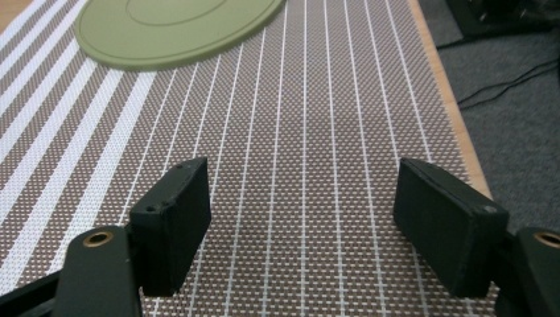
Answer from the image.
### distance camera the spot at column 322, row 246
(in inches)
4.1 inches

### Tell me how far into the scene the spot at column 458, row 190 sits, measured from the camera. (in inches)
2.7 inches

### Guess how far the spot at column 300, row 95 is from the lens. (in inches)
5.7 inches

